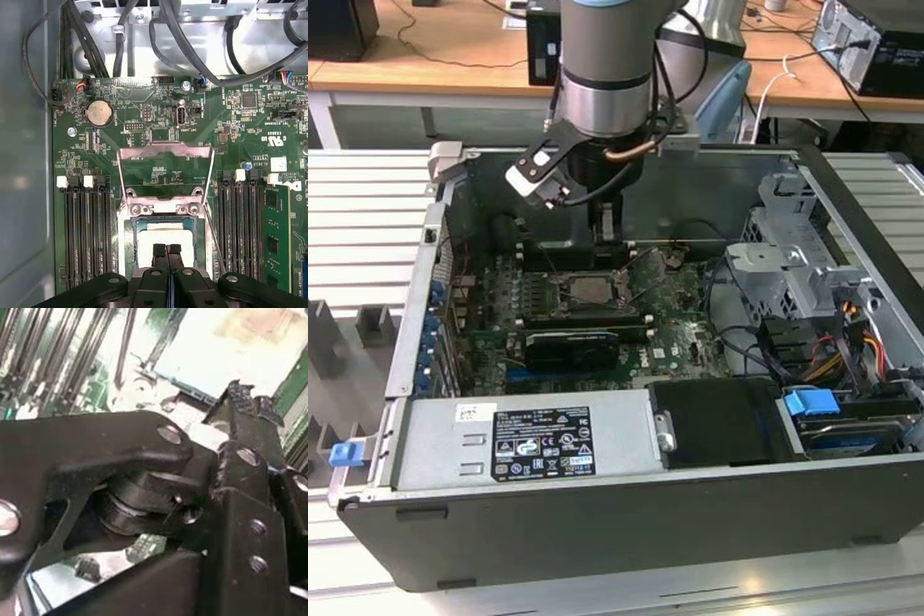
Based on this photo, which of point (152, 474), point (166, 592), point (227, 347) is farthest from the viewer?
point (227, 347)

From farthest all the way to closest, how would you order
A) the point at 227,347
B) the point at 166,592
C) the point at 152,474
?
the point at 227,347, the point at 152,474, the point at 166,592

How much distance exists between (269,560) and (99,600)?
30mm

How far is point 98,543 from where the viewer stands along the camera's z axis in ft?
0.348

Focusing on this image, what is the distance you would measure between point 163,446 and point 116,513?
0.67 inches

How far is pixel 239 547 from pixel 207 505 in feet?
0.070

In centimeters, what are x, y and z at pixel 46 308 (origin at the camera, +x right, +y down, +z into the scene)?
(-3.8, -5.4, 18.6)

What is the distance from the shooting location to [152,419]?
119 millimetres

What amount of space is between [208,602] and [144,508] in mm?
40

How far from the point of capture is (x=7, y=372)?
199 millimetres

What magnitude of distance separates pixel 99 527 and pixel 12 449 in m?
0.030

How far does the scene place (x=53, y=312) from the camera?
0.613 feet

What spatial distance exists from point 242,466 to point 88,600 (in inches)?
2.38

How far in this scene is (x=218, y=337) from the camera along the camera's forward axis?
18.1cm

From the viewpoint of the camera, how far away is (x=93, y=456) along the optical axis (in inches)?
3.75

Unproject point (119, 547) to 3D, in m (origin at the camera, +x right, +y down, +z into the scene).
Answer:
(-0.007, 0.017, 0.108)

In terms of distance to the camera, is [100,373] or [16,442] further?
[100,373]

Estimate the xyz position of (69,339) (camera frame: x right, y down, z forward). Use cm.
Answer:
(-3.0, -4.5, 19.3)

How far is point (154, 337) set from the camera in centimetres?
18.7

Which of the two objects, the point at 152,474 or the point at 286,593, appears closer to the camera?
the point at 286,593

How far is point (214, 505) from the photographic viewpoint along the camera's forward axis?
3.91 inches

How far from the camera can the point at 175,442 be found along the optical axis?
11.6 cm
